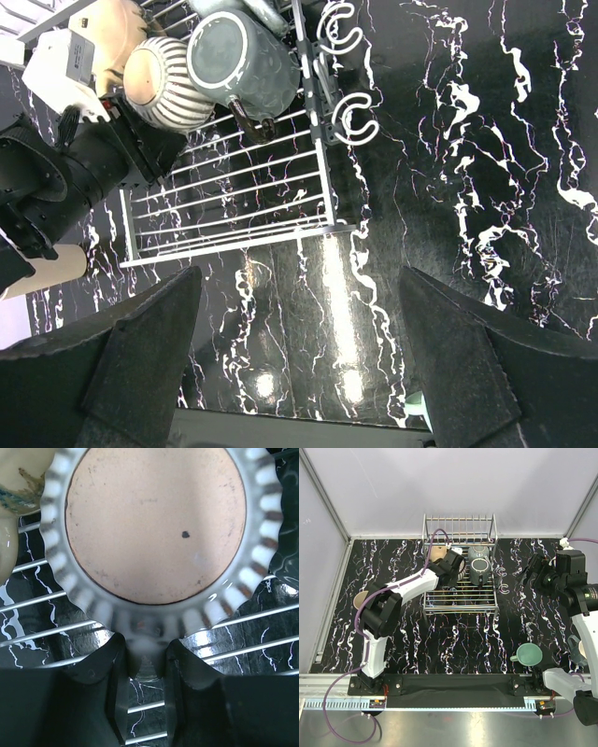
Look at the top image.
How far away is the grey-green mug located at column 243, row 60 from the hand's fingertips in centimeters?
About 25.4 cm
